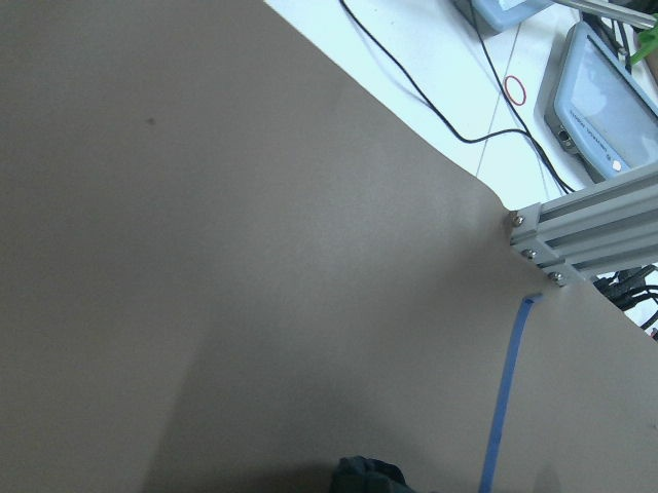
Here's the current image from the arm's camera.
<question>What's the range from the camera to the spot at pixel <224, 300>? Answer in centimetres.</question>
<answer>23.9</answer>
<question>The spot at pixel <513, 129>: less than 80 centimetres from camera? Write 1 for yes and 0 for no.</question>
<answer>1</answer>
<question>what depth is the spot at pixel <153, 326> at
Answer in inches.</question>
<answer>8.6</answer>
